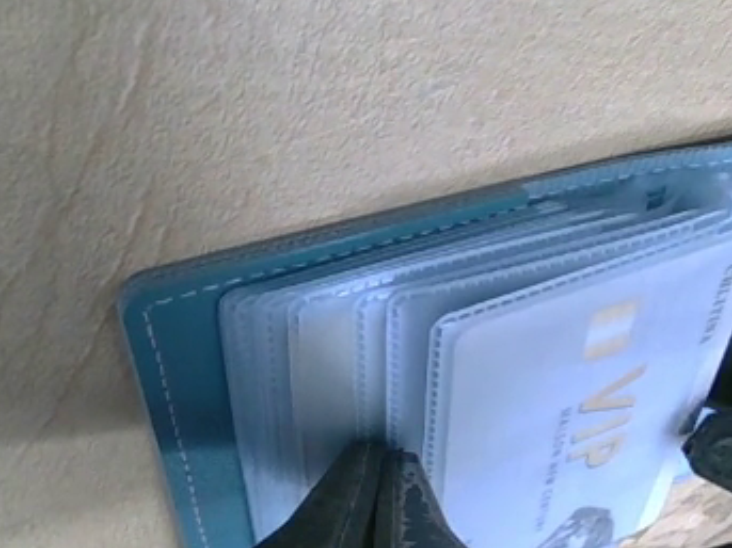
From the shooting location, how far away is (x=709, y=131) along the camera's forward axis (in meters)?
0.139

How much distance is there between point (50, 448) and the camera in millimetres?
135

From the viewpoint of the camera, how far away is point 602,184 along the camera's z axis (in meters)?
0.136

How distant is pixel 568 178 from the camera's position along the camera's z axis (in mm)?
130

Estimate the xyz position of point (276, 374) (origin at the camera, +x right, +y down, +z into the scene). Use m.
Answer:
(-0.012, 0.014, 0.129)

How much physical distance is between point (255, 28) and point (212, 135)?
14 millimetres

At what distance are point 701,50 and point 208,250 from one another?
0.073 m

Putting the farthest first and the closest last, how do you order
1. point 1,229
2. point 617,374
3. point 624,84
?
point 617,374 > point 624,84 > point 1,229

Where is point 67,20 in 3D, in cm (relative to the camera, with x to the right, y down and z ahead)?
(-2.9, -2.5, 9.2)

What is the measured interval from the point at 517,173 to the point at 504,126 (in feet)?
0.033

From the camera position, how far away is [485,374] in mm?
139

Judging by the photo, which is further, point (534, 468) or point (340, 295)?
point (534, 468)

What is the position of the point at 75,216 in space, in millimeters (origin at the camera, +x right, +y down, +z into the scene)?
(-33, -7, 108)

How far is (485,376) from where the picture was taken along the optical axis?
14.0 centimetres

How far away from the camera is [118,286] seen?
118mm

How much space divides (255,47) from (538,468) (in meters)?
0.096

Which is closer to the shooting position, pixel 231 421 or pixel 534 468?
pixel 231 421

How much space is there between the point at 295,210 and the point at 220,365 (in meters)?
0.026

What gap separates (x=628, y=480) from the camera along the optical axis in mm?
178

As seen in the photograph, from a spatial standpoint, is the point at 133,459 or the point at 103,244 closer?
the point at 103,244

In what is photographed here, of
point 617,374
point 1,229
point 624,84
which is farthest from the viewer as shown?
point 617,374

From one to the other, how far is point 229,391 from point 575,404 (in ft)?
0.194

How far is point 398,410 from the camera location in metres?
0.140
